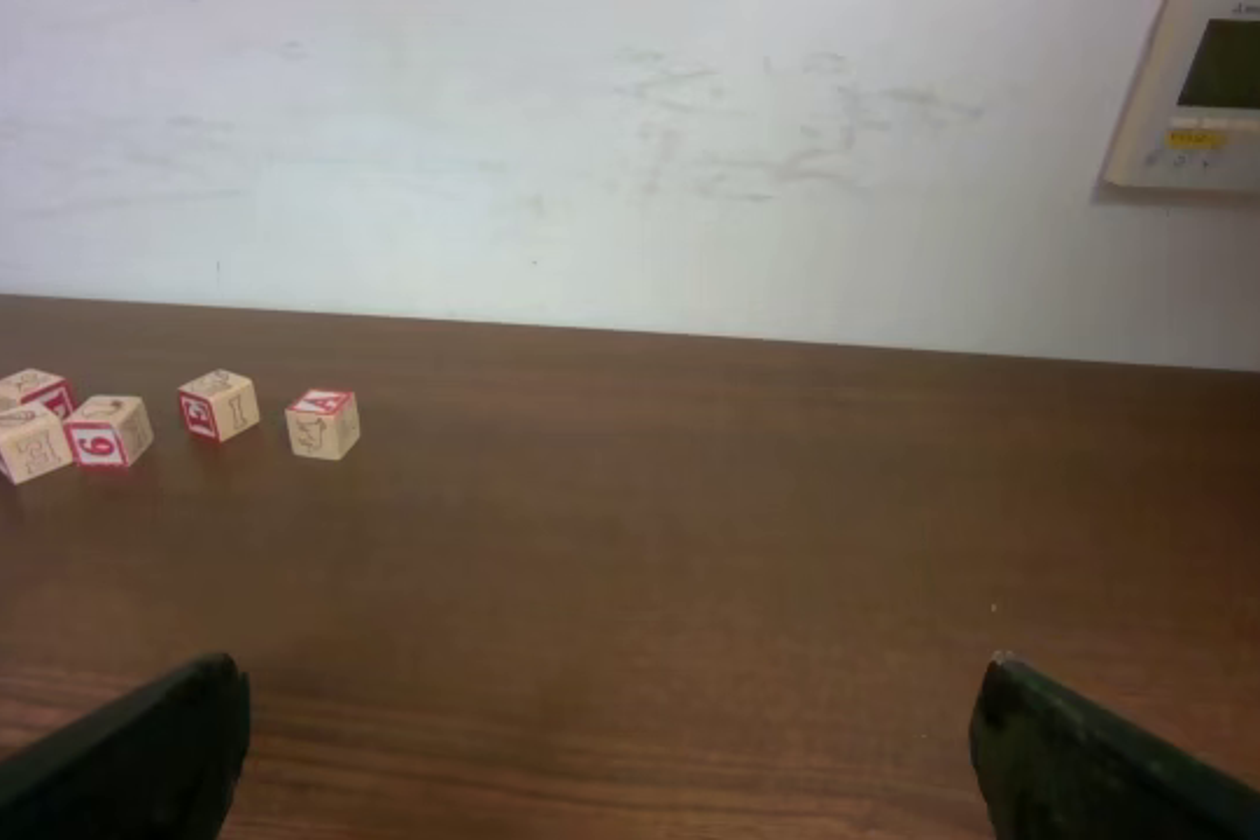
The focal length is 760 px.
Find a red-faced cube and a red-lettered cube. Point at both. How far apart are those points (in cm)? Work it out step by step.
Red-faced cube: at (108, 428), depth ≈ 41.6 cm
Red-lettered cube: at (218, 397), depth ≈ 44.5 cm
Offset across the image ≈ 5.0 cm
Depth offset = 44.5 - 41.6 = 2.9 cm
Total distance = √(offset across the image² + depth offset²) = √(5.0² + 2.9²) = 5.8 cm
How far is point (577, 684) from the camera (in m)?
0.31
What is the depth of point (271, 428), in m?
0.47
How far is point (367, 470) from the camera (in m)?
0.44
